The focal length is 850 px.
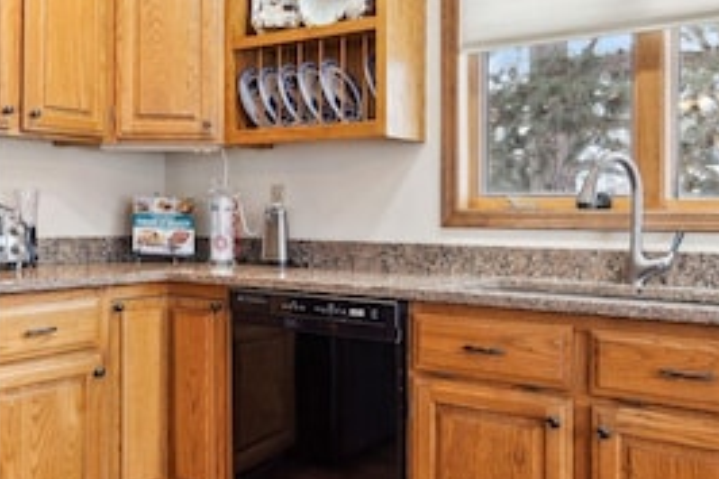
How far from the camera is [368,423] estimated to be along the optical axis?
2.53 meters

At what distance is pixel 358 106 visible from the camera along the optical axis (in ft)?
10.1

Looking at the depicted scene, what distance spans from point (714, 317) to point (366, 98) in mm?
1449

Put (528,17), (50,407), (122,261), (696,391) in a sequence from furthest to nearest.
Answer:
(122,261), (528,17), (50,407), (696,391)

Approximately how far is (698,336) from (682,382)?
0.11 m

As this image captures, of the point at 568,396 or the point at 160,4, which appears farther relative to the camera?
the point at 160,4

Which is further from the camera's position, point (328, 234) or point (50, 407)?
point (328, 234)

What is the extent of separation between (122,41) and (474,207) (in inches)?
55.6

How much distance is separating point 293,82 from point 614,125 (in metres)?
1.11

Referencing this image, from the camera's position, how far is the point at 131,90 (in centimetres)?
310

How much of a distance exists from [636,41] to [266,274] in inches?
54.0

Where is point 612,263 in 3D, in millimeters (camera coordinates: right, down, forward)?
(746, 76, 2787)

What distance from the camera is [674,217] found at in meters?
2.70

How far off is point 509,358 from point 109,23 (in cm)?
189

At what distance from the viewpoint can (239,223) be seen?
346 cm

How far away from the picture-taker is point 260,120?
10.5ft

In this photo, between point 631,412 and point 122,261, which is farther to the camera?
point 122,261

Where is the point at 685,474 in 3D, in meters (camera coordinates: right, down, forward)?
(0.72, 0.54, 2.10)

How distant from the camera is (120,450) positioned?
273 centimetres

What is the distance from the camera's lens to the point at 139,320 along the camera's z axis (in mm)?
2796

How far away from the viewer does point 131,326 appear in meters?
2.76

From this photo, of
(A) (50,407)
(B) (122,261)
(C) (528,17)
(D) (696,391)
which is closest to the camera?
(D) (696,391)

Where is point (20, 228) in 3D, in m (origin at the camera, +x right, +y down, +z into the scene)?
(-1.25, -0.04, 2.98)
